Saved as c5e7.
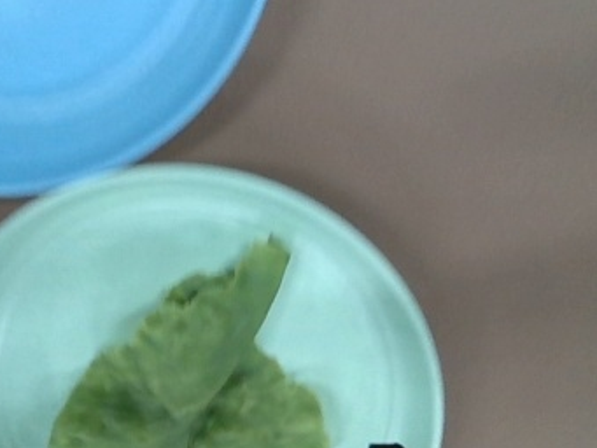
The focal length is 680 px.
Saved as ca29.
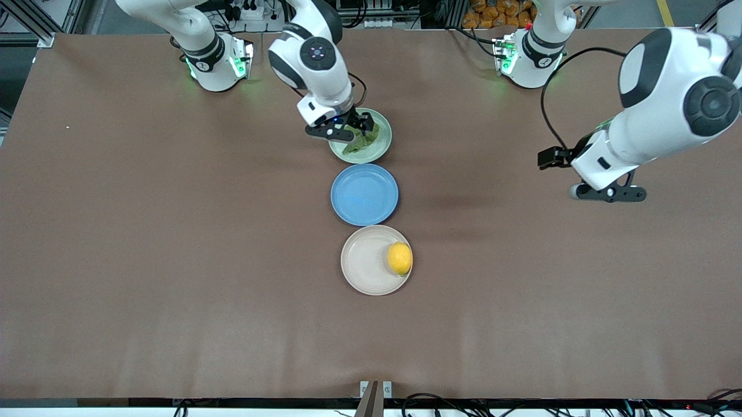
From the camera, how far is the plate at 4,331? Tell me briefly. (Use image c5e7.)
I'd say 10.3 inches.
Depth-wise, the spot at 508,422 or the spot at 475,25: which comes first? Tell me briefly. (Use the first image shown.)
It looks like the spot at 475,25 is nearer.
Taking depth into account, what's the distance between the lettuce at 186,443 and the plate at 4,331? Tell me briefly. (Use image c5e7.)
About 3.4 inches.
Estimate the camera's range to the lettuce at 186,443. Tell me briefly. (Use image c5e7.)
Estimated at 10.7 inches.
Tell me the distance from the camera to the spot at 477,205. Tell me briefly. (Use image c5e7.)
Maybe 11.2 inches.
